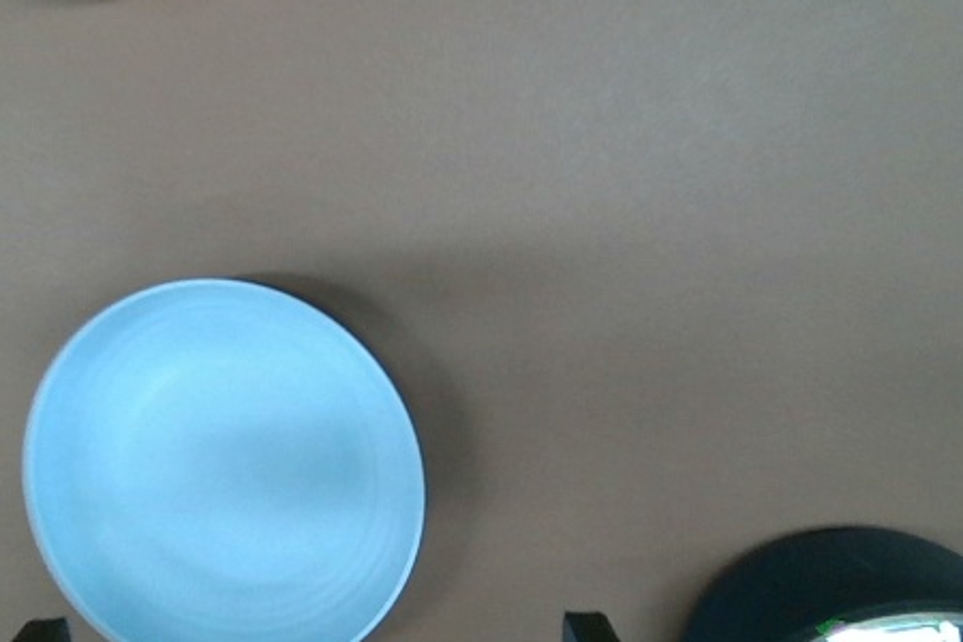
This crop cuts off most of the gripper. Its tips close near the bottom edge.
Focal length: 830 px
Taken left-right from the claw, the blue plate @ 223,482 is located 6 centimeters to the left.
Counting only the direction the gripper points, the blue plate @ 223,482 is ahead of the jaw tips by 25 centimeters.
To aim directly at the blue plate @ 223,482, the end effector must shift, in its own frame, down.
